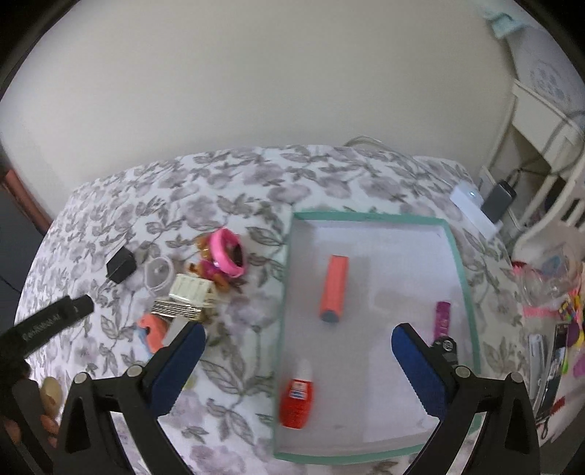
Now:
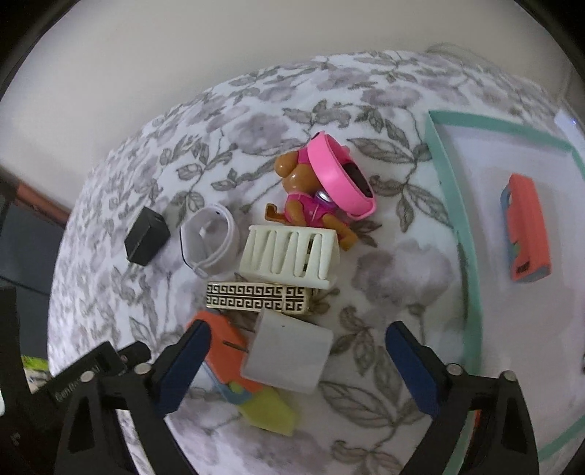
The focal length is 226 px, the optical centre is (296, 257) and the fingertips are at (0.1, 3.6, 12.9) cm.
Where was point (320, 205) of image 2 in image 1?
[214, 268]
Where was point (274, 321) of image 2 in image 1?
[179, 323]
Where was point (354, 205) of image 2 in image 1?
[228, 270]
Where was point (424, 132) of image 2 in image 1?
[290, 227]
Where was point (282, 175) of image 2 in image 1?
[200, 248]
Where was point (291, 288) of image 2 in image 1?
[193, 307]
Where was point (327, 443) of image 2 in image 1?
[204, 400]
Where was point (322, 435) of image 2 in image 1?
[201, 394]
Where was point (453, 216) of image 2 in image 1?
[286, 282]
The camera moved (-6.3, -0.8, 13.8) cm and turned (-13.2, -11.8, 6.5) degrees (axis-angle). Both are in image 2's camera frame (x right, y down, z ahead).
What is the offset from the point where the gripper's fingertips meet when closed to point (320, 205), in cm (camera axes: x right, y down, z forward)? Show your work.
Match in image 1: (214, 268)
Lens distortion: too large to triangulate
Estimated depth: about 14.1 cm
Right of the camera = (x - centre x) * depth / focal length = (320 - 296) * 14.1 / 226 = 1.5 cm
Down from the camera = (y - centre y) * depth / focal length = (205 - 257) * 14.1 / 226 = -3.2 cm
Offset = (right, down, depth) - fingertips = (1.5, -3.2, 14.1) - (0.1, 3.6, 12.9) = (1.4, -6.8, 1.2) cm
Is that point where the fingertips would close? no
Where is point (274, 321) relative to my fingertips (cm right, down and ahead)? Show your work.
Match in image 1: (179, 323)
Lens distortion: too large to triangulate
Estimated depth: about 11.3 cm
Right of the camera = (x - centre x) * depth / focal length = (274 - 296) * 11.3 / 226 = -1.1 cm
Down from the camera = (y - centre y) * depth / focal length = (321 - 257) * 11.3 / 226 = 3.2 cm
Offset = (right, down, depth) - fingertips = (-1.1, 3.2, 11.3) - (0.1, 3.6, 12.9) = (-1.2, -0.4, -1.6) cm
Is that point where the fingertips would close? yes
